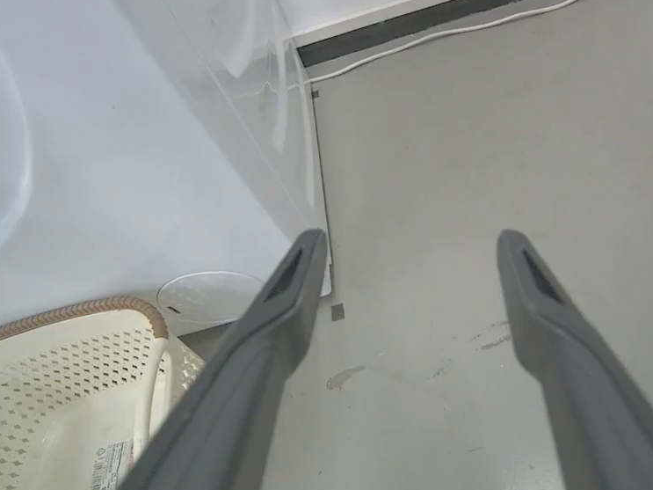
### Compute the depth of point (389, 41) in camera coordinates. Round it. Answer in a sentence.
From the lens, point (389, 41) is about 32 inches away.

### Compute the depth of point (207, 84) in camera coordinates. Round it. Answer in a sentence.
From the lens, point (207, 84) is about 13 inches away.

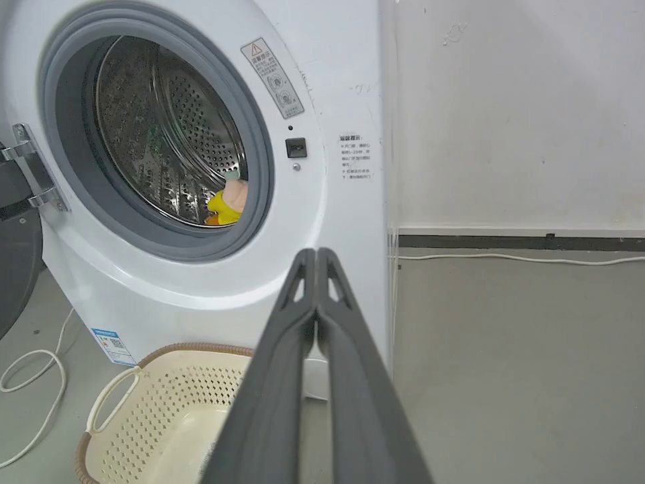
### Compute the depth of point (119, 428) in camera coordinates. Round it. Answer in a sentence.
From the lens, point (119, 428) is about 20 inches away.

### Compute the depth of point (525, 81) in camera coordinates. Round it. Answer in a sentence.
From the lens, point (525, 81) is about 28 inches away.

